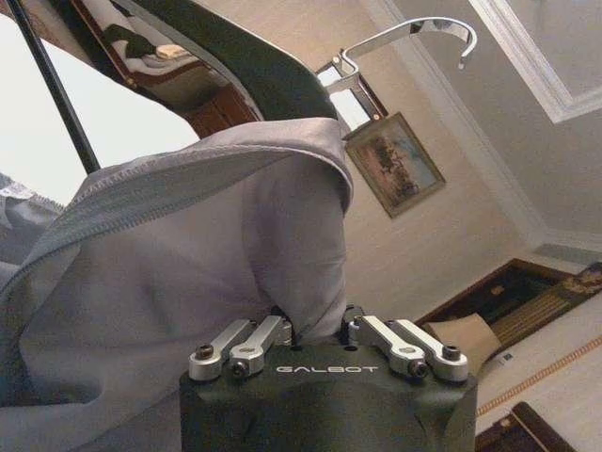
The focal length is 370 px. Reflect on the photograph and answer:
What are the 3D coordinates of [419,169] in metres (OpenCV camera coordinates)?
(1.175, -0.554, 3.493)

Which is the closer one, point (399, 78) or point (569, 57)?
point (569, 57)

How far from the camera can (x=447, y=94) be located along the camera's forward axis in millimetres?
3424

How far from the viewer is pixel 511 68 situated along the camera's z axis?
2.51 meters

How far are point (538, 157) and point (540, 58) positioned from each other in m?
0.81

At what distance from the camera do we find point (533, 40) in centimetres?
233.6

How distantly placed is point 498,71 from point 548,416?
2247 mm

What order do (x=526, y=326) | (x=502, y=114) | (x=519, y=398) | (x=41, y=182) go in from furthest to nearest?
(x=502, y=114) → (x=526, y=326) → (x=519, y=398) → (x=41, y=182)

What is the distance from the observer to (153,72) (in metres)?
2.88

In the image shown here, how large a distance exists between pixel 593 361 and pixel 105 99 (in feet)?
7.97

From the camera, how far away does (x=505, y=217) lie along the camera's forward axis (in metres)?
3.48

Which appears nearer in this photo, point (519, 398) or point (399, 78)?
point (519, 398)

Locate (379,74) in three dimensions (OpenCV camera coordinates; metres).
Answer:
(0.786, -1.449, 3.465)

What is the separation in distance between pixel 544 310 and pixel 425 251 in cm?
122.0

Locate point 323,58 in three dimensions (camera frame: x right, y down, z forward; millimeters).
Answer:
(254, -1610, 3486)

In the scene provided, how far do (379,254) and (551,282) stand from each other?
140.1 cm

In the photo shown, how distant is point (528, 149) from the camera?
2.92 metres

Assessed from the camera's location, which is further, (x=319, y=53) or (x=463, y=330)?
(x=319, y=53)

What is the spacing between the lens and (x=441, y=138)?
3466mm

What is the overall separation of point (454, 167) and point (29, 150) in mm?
3515

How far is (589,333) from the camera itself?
203.7 centimetres

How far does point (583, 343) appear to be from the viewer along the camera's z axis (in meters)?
2.00

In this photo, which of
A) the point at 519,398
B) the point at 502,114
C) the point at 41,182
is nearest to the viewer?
the point at 41,182
